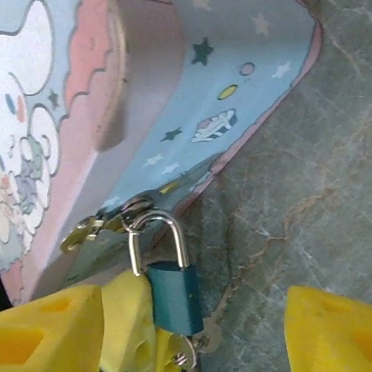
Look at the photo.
the padlock @ (x=173, y=298) from gripper fingertips (centimetres): 6.2
